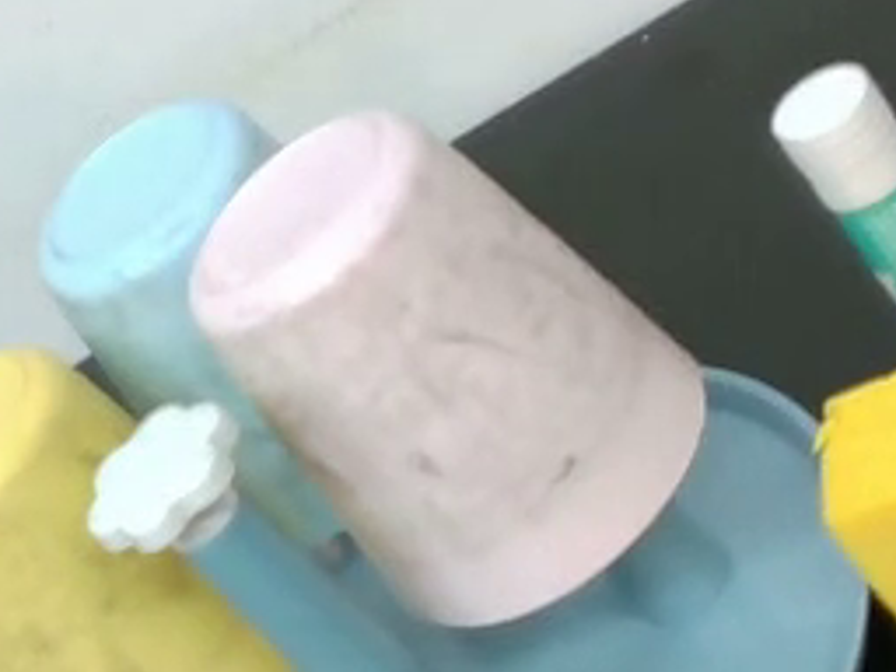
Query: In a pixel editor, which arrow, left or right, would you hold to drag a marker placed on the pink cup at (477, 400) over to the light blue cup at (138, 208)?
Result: Left.
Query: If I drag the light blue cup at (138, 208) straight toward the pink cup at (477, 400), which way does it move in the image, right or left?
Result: Right.
